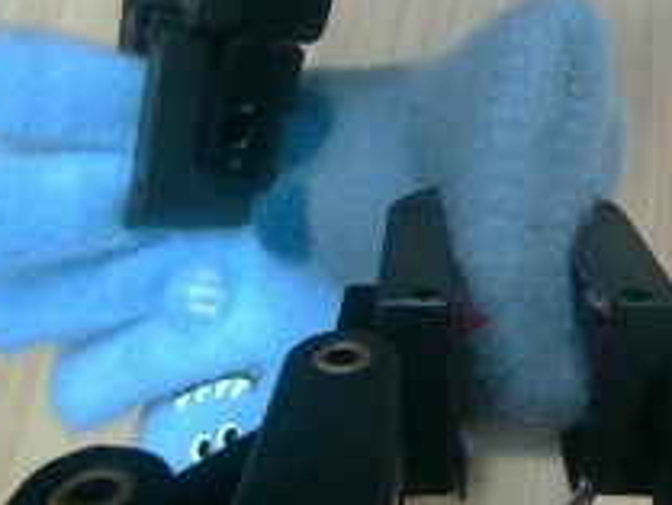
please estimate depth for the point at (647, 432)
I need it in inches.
About 2.9in.

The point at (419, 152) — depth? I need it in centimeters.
About 10.0cm.

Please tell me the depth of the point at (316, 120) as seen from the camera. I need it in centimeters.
About 11.2cm.

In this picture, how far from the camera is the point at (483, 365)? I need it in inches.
About 3.2in.

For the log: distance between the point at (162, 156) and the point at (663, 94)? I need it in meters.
About 0.191m.

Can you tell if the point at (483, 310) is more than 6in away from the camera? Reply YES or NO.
NO.

